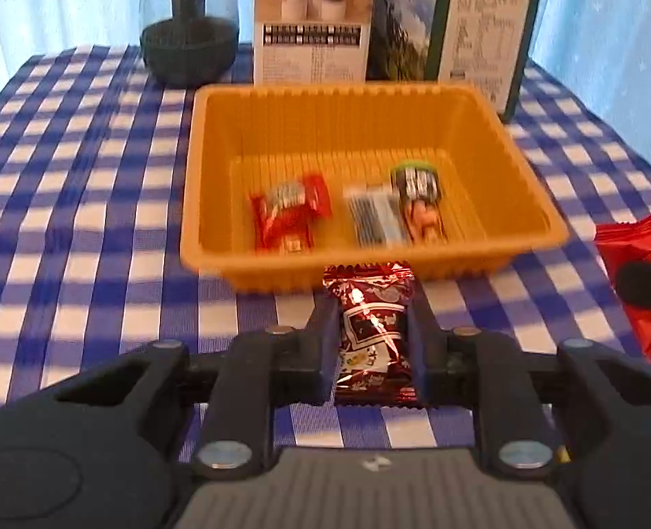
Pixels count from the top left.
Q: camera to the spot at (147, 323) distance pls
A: It's roughly 13.9 inches from the lens.
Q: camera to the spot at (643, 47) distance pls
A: It's roughly 29.8 inches from the lens.
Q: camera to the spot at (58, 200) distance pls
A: It's roughly 16.9 inches from the lens.
